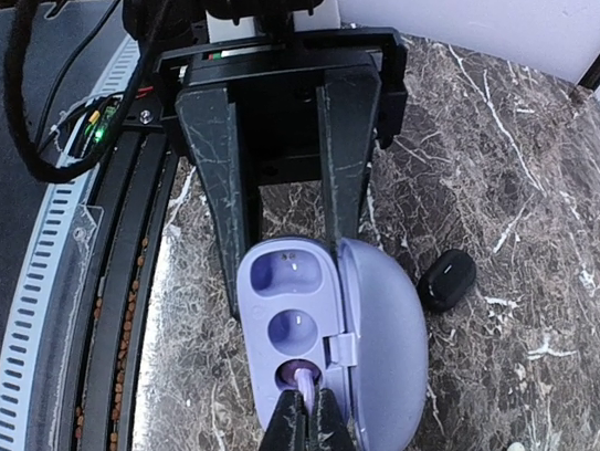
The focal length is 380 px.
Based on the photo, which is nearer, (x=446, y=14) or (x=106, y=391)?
(x=106, y=391)

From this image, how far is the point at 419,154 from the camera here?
398 mm

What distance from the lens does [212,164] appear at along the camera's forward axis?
4.51 inches

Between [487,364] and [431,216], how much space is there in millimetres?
153

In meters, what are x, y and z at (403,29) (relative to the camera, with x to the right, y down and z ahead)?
(0.177, -0.334, 0.571)

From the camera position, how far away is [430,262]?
33.6 cm

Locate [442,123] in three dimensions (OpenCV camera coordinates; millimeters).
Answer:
(174, -124, 430)

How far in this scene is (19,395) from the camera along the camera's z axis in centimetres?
22.5

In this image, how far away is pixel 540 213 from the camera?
1.262 feet

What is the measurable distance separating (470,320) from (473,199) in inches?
5.35

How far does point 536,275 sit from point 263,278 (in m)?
0.359

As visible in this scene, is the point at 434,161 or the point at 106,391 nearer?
the point at 106,391

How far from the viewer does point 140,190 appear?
1.082 feet

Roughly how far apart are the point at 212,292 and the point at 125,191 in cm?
13.1

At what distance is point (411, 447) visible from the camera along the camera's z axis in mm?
255

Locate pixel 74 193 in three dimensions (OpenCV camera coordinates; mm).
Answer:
(-214, -28, 315)

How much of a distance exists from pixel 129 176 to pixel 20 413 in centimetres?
23.8

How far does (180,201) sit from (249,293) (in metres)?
0.256

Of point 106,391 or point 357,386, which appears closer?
point 357,386

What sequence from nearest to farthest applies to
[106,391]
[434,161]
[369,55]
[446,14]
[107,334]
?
[369,55] < [106,391] < [107,334] < [434,161] < [446,14]

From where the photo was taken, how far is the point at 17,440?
0.207 meters

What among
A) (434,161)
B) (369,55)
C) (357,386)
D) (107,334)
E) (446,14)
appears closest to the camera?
(357,386)

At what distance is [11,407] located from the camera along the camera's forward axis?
0.218m
